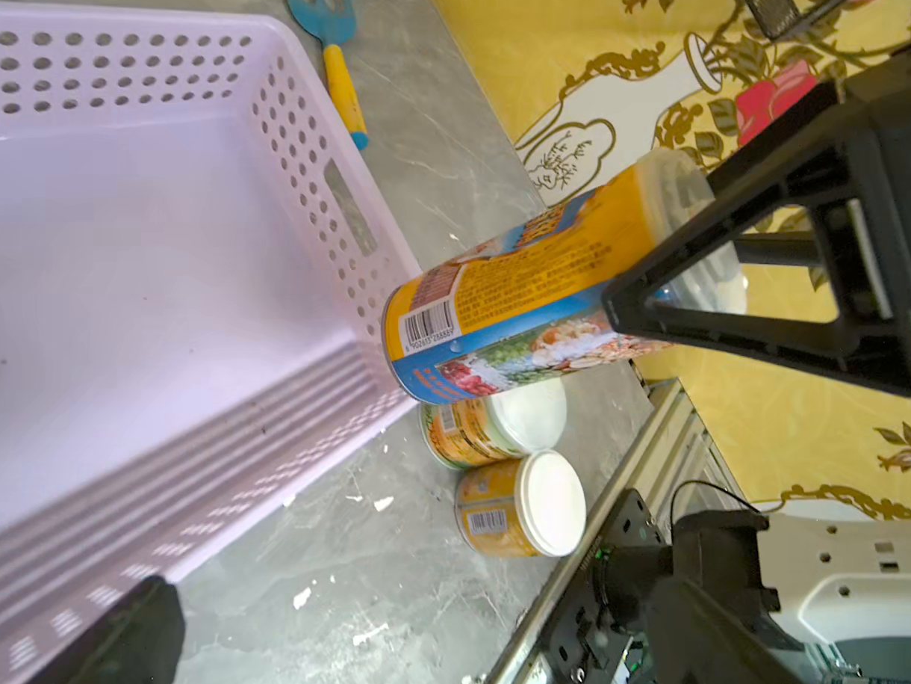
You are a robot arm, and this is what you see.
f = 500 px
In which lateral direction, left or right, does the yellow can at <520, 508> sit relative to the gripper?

Right, judging by the image.

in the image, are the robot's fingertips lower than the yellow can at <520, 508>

Yep.

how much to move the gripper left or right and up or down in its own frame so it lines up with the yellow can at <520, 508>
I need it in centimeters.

You'd move 7.7 cm to the right and 17.0 cm down.

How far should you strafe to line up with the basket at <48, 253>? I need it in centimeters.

That's 20.3 cm to the left.

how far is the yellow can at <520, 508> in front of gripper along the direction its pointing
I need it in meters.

Roughly 0.186 m ahead of the tips.

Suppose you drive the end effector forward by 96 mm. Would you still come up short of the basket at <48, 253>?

yep

